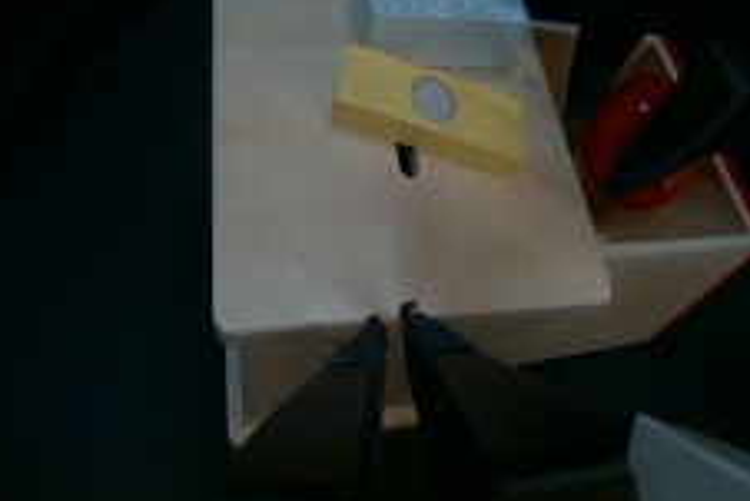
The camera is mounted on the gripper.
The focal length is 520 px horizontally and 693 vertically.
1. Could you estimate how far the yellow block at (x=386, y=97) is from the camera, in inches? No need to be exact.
8
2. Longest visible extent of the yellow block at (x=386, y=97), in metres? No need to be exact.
0.07
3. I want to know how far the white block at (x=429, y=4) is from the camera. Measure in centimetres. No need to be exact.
21
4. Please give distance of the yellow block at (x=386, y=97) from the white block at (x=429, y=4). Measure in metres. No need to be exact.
0.04
